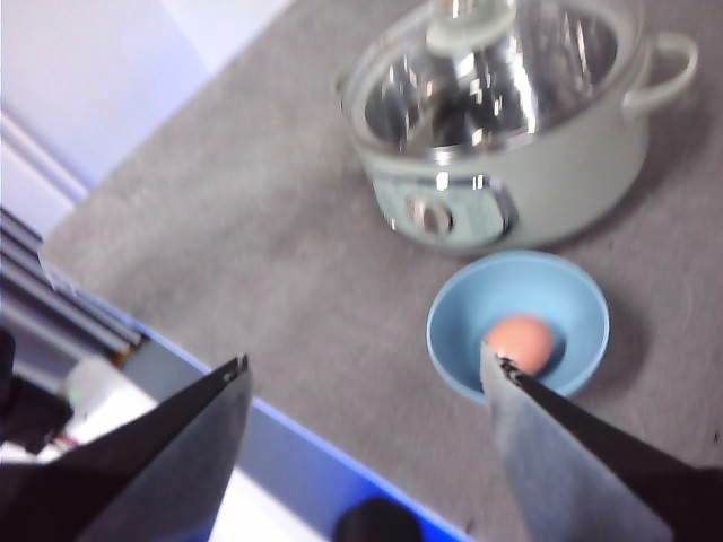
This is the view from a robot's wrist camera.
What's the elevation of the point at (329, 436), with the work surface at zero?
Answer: It's 0.000 metres up.
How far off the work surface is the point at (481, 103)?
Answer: Its height is 0.049 metres.
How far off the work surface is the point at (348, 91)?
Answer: It's 0.129 metres up.
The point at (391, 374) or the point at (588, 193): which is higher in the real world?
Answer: It's the point at (588, 193).
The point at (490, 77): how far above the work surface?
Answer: Its height is 0.069 metres.
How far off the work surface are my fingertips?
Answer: The tips are 0.255 metres up.
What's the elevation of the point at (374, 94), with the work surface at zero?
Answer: It's 0.116 metres up.
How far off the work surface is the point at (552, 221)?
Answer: It's 0.053 metres up.
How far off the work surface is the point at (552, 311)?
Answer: It's 0.016 metres up.
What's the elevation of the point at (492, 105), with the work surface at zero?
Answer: Its height is 0.042 metres.
